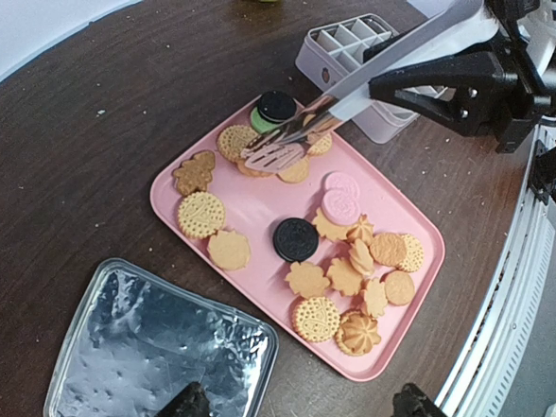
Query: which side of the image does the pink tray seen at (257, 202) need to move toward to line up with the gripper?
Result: Right
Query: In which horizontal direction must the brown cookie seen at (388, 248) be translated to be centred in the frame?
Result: Left
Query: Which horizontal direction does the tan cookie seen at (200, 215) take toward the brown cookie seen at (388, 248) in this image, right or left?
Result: Right
